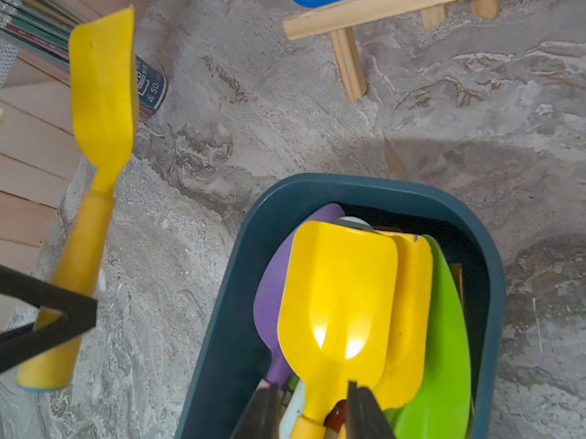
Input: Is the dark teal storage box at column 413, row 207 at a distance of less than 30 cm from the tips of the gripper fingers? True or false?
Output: true
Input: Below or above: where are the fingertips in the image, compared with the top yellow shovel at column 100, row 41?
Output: below
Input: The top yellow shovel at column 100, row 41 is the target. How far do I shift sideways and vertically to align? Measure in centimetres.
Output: left 12.9 cm / up 6.3 cm
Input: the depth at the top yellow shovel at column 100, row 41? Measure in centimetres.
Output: 22.2 cm
